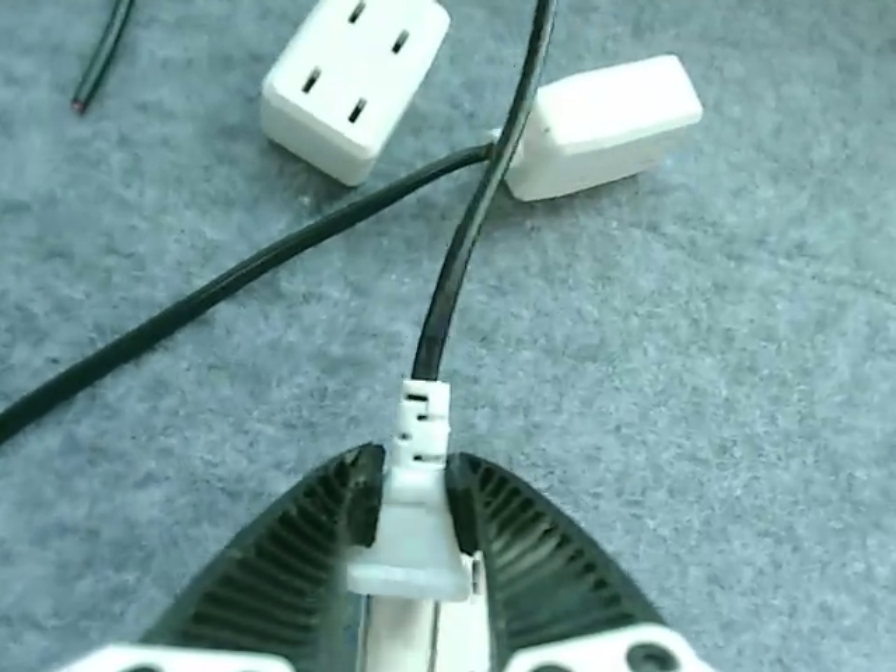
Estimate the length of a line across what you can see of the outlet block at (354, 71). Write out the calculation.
Actual size ~ 2.9 cm
Endpoints: (294, 36), (409, 104)
Apparent size = sqrt((409 - 294)**2 + (104 - 36)**2) = 134 px
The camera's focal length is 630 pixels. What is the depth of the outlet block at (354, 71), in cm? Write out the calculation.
Distance = focal length * actual size / apparent size = 630 * 2.9 / 134 = 13.6 cm
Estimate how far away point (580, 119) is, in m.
0.152
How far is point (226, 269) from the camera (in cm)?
14.7
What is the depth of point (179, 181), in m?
0.148
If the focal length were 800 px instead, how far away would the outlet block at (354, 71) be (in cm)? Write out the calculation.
Distance = focal length * actual size / apparent size = 800 * 2.9 / 134 = 17.3 cm
